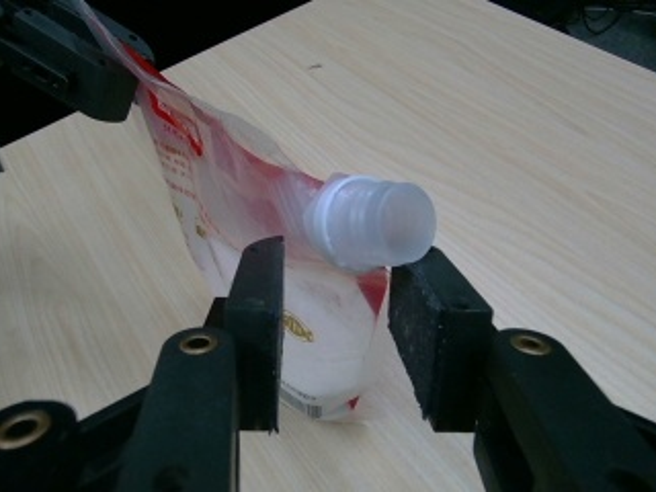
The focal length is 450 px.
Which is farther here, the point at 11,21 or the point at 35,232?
the point at 35,232

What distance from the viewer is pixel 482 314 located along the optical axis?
0.242 feet

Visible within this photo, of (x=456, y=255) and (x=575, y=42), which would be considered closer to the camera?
(x=456, y=255)

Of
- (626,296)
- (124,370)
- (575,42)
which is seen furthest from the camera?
(575,42)

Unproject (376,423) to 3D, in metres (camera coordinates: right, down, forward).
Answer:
(0.027, 0.100, 0.254)

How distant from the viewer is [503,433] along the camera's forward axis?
0.226 feet

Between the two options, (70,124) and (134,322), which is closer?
(134,322)

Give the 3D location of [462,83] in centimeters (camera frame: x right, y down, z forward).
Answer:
(12.5, -15.2, 42.3)

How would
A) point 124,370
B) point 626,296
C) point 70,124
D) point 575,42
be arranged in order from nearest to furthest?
point 124,370 < point 626,296 < point 70,124 < point 575,42

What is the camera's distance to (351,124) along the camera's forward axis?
1.301 ft

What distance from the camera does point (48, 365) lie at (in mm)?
277

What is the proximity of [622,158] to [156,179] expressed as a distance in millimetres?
375

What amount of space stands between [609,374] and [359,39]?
0.380 metres

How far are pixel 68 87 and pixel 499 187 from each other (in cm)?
29.9

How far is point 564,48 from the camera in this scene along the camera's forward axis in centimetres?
44.7

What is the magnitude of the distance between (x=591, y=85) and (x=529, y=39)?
8.3 centimetres

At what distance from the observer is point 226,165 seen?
0.436 feet

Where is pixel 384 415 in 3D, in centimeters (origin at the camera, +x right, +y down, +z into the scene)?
(3.2, 9.6, 25.6)

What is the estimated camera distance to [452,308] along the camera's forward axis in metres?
0.074

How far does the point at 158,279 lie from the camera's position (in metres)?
0.311

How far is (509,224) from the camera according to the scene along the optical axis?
1.079ft

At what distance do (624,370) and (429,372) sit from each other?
0.248 m

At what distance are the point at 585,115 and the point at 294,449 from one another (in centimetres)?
35.7
